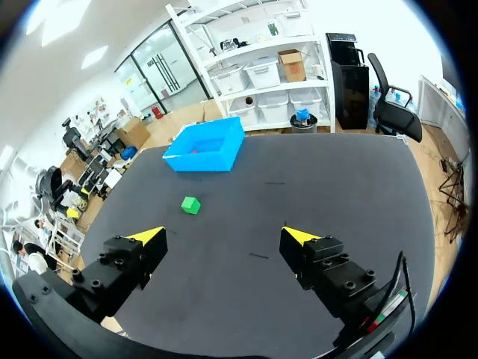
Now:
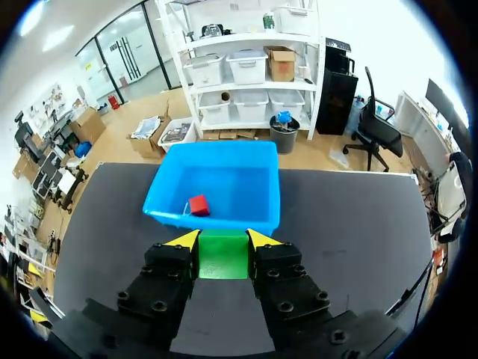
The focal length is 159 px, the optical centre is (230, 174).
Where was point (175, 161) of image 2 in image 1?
[189, 138]
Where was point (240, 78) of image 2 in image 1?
[258, 83]
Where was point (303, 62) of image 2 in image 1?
[317, 61]
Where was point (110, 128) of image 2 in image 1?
[155, 135]
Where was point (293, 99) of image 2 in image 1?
[314, 97]
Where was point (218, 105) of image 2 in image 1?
[244, 109]
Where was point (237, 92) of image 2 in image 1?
[262, 96]
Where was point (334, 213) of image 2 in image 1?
[283, 158]
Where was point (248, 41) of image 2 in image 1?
[262, 49]
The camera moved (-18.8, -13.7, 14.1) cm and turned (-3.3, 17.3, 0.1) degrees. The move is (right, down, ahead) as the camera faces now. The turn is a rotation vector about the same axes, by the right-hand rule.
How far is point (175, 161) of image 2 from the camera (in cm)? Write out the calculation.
Match in image 1: (189, 138)
Lens distortion: small
Without the rotation = (189, 138) rotated by (3.3, -17.3, -0.1) degrees = (130, 122)
Shift in x = 130 - 175 = -45 px
Pixels from centre = 130 - 230 = -100 px
Depth = (focal length · move right - pixels from centre · move ahead) / shift = (159 · (-18.8) - (-100) · 14.1) / (-45) = (-2989.2 - (-1410)) / (-45) = -1579.2 / (-45) = 35.1 cm
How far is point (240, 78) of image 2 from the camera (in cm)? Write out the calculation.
Match in image 1: (258, 83)
Lens distortion: too large to triangulate
Depth ≈ 101.2 cm
